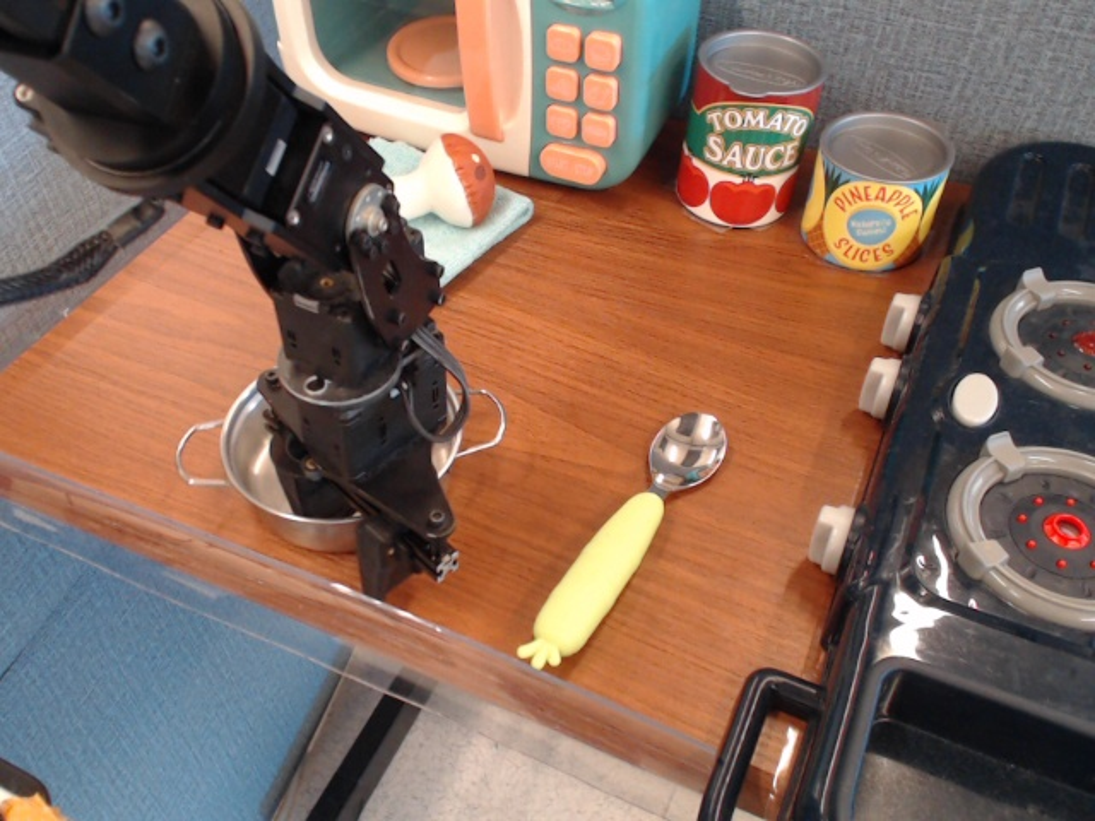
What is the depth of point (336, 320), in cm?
30.6
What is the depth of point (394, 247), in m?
0.298
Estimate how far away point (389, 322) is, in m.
0.313
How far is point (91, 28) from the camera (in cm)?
17.9
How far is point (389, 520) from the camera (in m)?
0.365
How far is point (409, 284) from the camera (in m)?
0.316
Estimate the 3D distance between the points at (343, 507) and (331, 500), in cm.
1.0
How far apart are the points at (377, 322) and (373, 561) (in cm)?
10.6
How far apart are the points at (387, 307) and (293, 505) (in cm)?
13.4
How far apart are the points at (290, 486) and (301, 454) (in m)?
0.016
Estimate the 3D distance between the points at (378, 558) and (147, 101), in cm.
20.4
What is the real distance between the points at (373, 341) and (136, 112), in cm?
13.7
